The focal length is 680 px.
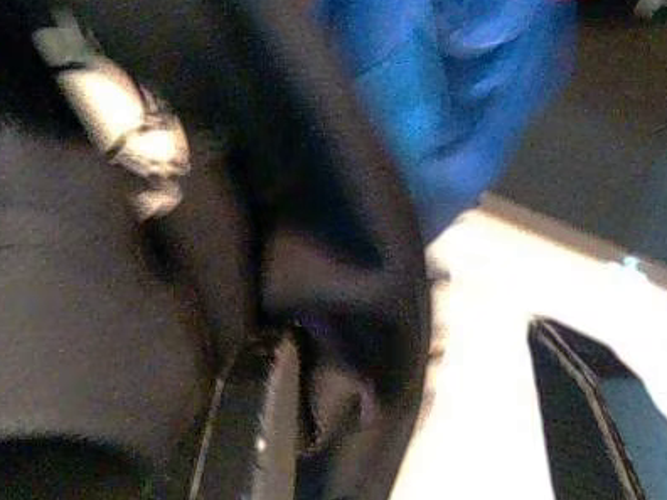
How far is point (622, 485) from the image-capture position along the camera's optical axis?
0.244 feet

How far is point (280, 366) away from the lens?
9.3cm

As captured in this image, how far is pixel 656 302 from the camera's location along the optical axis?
967 millimetres

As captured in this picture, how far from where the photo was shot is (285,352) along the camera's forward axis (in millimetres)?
96

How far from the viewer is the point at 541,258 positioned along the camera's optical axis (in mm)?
1011

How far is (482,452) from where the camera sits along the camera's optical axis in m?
0.860

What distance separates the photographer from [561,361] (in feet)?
0.313

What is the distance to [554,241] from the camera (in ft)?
3.358

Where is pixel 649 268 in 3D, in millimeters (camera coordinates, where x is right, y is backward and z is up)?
(470, -997, -27)

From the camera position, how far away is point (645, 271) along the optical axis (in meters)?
0.994
